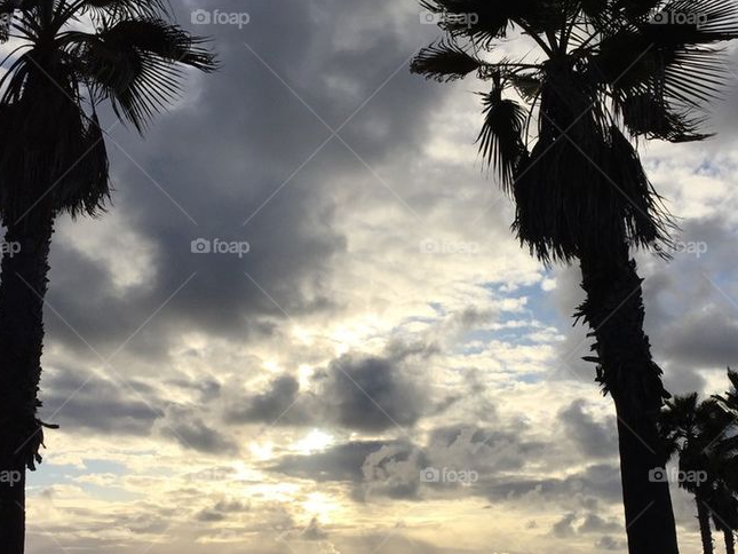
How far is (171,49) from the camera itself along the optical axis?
14.4 m

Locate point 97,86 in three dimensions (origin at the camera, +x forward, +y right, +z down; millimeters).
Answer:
(14033, -4389, -3087)

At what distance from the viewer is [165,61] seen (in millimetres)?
14678

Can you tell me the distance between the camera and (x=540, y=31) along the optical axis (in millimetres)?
11594

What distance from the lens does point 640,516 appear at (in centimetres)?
948

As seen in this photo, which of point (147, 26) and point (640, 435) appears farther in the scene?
point (147, 26)

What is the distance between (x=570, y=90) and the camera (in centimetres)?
1097

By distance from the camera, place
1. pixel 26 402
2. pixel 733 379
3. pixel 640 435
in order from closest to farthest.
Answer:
1. pixel 640 435
2. pixel 26 402
3. pixel 733 379

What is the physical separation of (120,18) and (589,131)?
7.91m

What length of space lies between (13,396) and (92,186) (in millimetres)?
3596

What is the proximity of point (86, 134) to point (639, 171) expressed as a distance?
8608 mm

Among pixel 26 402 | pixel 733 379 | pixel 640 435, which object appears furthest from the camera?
pixel 733 379

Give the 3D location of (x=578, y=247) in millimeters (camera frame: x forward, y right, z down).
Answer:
(10740, 2747, -382)

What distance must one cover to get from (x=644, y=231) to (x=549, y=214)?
4.15 feet

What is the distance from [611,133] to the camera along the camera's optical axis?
11030 mm

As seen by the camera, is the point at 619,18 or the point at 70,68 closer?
the point at 619,18

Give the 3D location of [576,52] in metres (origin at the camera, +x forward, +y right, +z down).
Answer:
(11.68, 2.93, -3.16)

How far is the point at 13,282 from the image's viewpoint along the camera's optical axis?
1281cm

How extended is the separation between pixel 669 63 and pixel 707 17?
73 centimetres

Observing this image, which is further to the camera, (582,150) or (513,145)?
(513,145)

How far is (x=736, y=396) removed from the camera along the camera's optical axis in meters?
37.1

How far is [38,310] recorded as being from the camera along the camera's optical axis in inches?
504

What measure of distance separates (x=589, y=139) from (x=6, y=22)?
29.8ft
